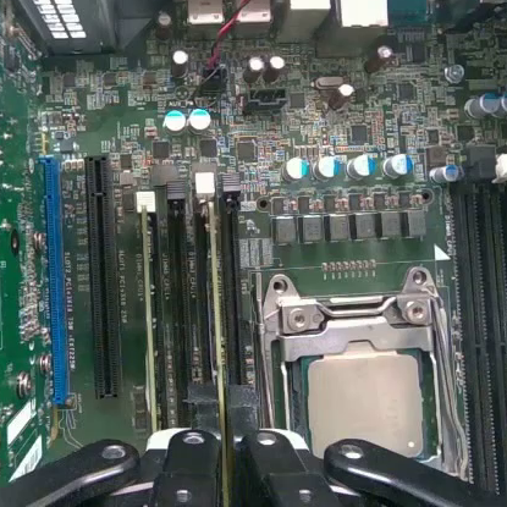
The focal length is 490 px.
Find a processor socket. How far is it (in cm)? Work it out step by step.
Position in the image: (363, 397)
Edges: (308, 400), (422, 400)
Apparent span = 422 − 308 = 114 px
Actual span ≈ 4.4 cm
Distance = focal length × actual span / apparent span = 490 × 4.4 / 114 = 18.9 cm
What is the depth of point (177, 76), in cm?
19.0
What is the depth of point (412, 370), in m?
0.184
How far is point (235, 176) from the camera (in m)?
0.173
